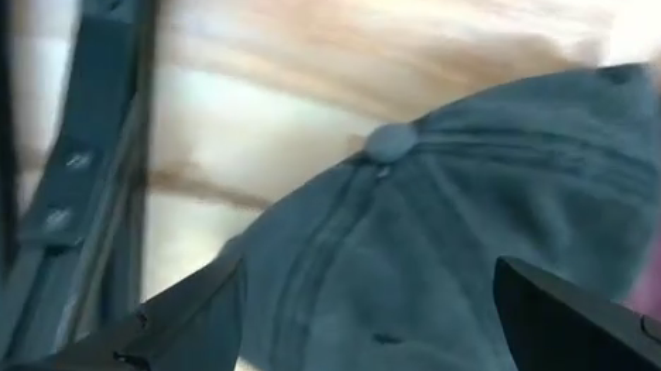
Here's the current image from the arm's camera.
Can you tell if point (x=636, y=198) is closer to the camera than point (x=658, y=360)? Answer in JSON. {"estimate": false}
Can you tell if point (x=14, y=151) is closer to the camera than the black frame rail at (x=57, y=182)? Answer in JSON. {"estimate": false}
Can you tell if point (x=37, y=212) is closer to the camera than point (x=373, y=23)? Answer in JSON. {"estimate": true}
